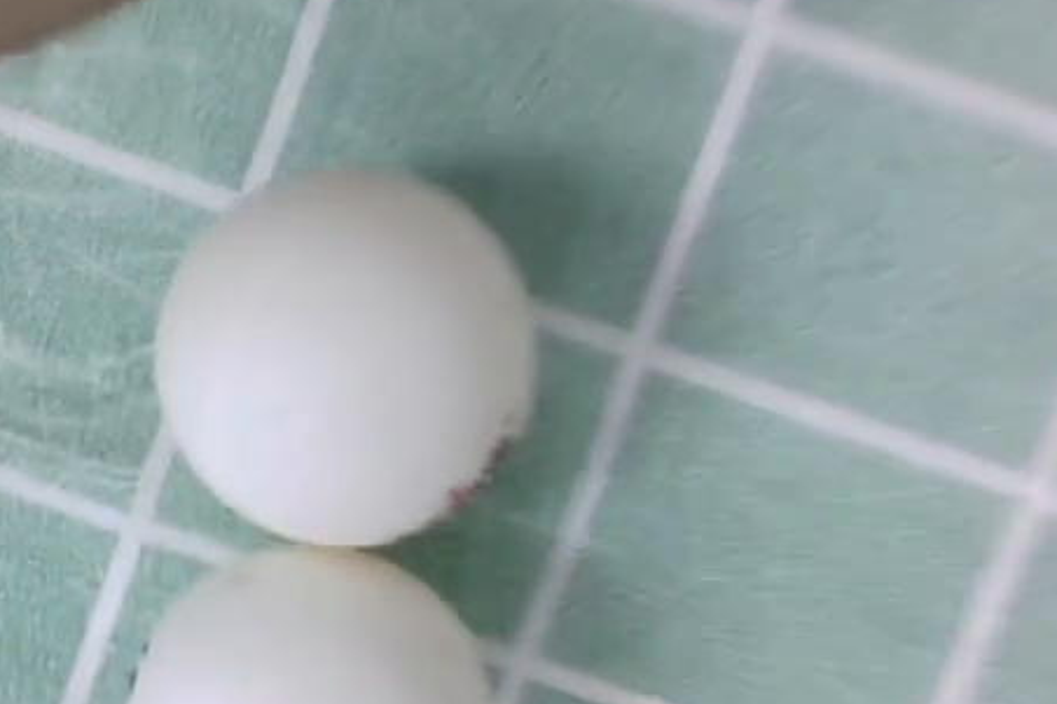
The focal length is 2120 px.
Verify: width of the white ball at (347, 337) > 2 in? no
